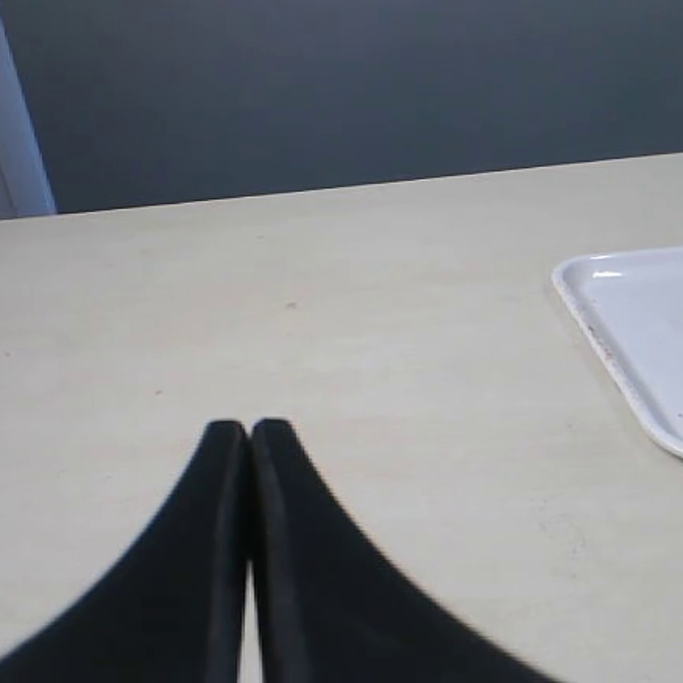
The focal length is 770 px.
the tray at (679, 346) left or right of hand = right
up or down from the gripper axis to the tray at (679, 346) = down
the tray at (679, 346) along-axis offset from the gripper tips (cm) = 29.4
